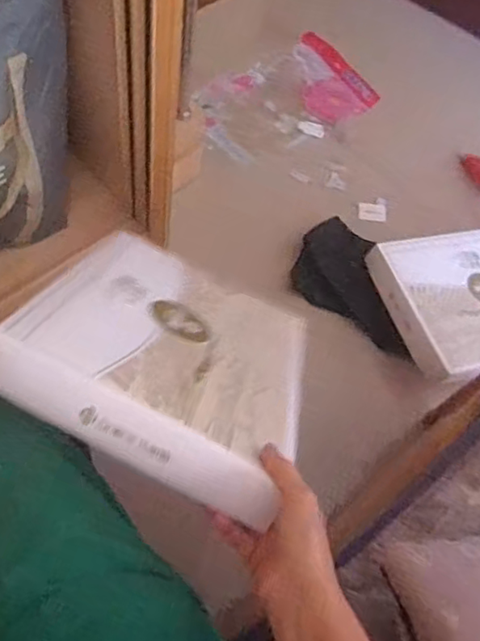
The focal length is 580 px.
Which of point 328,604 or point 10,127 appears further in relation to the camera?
point 10,127

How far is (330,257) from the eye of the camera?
123.7cm

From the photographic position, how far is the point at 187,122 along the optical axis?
48.34 inches

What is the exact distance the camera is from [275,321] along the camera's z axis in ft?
2.452

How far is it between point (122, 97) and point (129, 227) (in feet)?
1.002

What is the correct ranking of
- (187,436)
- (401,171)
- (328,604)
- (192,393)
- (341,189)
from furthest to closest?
(401,171) > (341,189) > (192,393) > (187,436) > (328,604)

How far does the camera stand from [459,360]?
3.576 ft

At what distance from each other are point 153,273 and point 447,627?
0.453 m

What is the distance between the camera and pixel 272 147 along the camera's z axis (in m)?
1.399

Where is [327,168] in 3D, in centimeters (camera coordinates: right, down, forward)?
(20.3, -36.6, 139.9)

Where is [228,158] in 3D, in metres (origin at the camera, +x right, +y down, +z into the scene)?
(-0.030, -0.377, 1.322)

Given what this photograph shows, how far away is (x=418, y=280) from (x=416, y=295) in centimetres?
3.5

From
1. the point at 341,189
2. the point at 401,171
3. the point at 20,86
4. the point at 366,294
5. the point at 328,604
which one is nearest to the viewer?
the point at 328,604

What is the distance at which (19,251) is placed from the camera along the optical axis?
1038 mm

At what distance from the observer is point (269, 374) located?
0.647m

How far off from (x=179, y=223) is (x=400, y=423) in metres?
0.613

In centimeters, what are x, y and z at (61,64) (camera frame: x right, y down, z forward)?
(-27.7, -39.7, 84.5)

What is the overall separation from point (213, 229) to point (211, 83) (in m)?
0.393

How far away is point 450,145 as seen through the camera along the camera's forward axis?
6.061 feet

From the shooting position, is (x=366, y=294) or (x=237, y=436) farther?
(x=366, y=294)

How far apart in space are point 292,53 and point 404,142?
0.484m

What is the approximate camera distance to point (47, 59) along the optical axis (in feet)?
2.613

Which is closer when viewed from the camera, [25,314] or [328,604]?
[328,604]
